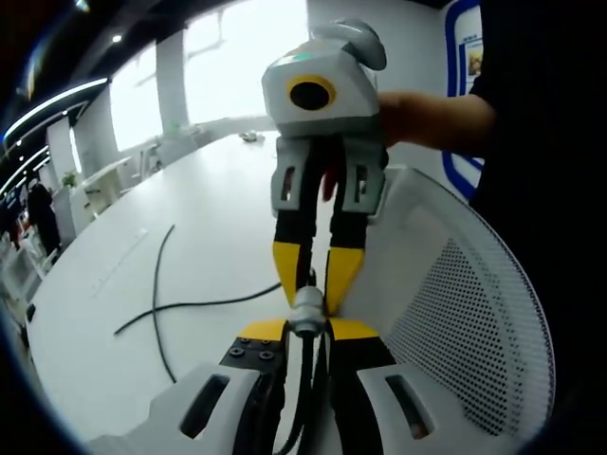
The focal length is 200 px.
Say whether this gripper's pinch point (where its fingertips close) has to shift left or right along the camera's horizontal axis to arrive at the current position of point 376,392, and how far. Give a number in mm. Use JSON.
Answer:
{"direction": "right", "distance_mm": 17}

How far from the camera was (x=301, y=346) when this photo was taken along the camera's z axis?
0.261 metres

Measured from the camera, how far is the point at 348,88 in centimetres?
8.8

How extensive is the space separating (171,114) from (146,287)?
298.8 centimetres

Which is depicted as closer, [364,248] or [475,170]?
[364,248]

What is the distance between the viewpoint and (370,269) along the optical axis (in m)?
0.265

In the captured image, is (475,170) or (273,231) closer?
(273,231)

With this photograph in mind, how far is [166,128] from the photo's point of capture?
7.253ft

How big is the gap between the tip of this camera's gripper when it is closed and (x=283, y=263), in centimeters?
4.5

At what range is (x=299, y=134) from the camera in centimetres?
13.8

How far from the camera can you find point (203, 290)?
34.0 cm

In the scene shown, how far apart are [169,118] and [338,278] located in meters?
3.315

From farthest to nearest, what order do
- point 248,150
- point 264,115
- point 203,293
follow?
point 264,115 → point 248,150 → point 203,293

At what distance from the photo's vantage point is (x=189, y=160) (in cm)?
114.3

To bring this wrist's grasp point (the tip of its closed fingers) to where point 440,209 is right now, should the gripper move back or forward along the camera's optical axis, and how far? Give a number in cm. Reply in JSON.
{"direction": "forward", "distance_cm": 5.7}

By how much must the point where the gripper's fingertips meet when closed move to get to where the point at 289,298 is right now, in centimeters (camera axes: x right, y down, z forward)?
(-1.5, -1.2, 1.5)

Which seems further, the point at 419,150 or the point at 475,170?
the point at 419,150

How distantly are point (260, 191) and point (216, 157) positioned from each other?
2.201 feet

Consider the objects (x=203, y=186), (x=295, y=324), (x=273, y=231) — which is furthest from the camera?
(x=203, y=186)

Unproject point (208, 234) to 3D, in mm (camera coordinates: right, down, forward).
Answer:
(-257, 12, 481)

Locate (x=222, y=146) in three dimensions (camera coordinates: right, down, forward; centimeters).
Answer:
(-66.2, -65.4, 138.4)

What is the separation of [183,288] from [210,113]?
2.662 metres

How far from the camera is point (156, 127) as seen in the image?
2287 mm

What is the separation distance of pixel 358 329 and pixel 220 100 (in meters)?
2.816

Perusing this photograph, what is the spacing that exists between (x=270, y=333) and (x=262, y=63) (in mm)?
2602

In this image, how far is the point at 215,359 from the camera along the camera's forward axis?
0.234 metres

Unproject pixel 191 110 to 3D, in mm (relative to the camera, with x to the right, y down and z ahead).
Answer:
(-1617, -1669, 2103)
